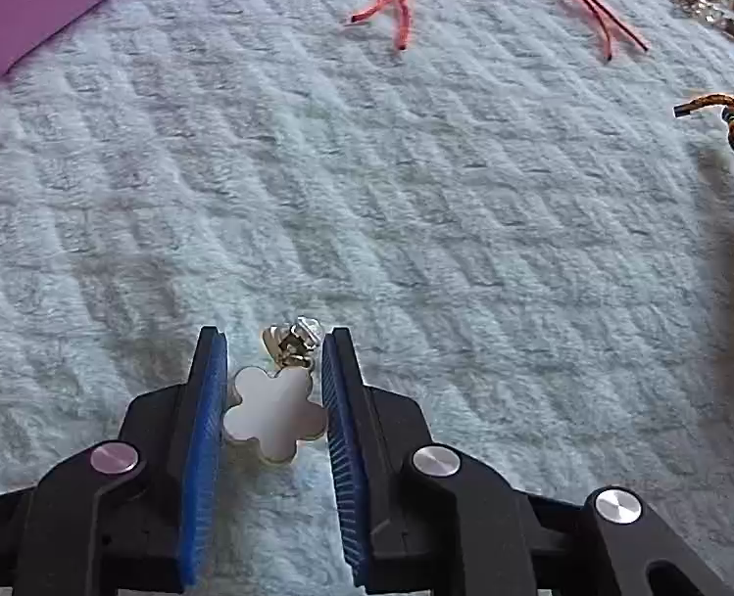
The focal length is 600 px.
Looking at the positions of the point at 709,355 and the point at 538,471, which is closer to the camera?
the point at 538,471

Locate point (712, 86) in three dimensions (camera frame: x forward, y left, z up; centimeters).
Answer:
(22.3, -15.7, 8.4)

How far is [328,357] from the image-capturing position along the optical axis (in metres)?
0.117

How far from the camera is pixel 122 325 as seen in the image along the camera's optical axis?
137 millimetres

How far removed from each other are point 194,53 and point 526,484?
16.1 centimetres

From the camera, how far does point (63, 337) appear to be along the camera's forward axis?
0.132 meters

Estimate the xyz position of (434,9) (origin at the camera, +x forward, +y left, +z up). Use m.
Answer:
(0.207, -0.028, 0.107)

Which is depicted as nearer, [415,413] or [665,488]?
[415,413]

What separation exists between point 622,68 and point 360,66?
112 mm

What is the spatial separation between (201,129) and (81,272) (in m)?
0.055

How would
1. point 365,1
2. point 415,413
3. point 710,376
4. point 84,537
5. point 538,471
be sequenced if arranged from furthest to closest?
point 365,1 > point 710,376 > point 538,471 > point 415,413 > point 84,537

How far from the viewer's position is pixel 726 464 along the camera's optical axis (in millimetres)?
152

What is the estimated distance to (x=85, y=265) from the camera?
140mm

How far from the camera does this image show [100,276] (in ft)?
0.460

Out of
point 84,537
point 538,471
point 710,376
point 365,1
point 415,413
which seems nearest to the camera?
point 84,537

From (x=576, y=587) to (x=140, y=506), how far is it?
0.201 ft

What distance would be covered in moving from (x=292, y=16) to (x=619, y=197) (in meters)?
0.127

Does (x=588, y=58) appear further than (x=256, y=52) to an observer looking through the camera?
Yes

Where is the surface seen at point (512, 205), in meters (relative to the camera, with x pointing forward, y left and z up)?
(0.174, -0.043, 0.026)

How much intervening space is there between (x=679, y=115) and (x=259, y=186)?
0.549ft

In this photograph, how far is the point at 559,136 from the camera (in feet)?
0.622

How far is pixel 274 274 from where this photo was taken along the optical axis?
151 millimetres

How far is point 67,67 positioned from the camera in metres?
0.165
